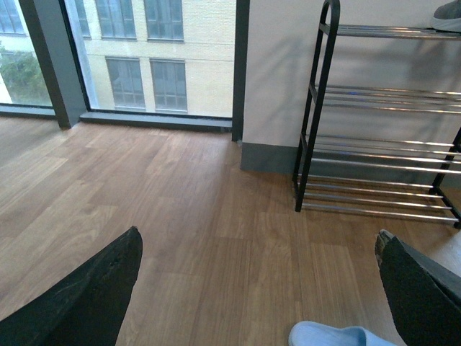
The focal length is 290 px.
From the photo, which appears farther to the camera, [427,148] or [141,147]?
[141,147]

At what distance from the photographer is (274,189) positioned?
40.16 inches

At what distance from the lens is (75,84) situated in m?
1.397

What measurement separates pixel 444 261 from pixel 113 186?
1037mm

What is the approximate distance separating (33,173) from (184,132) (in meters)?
0.660

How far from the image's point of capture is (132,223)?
0.860 m

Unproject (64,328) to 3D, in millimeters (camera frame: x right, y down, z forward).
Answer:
(-35, 32, 61)

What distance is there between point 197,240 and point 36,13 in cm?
114.2

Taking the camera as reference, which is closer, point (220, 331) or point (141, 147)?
point (220, 331)

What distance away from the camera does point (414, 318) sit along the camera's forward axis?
0.263 ft

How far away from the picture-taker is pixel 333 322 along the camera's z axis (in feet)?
1.991

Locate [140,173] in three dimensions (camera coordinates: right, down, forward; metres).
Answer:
(-0.346, -0.014, 1.103)

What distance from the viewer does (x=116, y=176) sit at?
108.1cm

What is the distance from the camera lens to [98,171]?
111.5 centimetres

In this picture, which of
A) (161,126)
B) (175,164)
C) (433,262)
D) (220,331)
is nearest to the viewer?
(433,262)

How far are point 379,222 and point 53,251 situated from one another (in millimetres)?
939

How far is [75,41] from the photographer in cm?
133.4
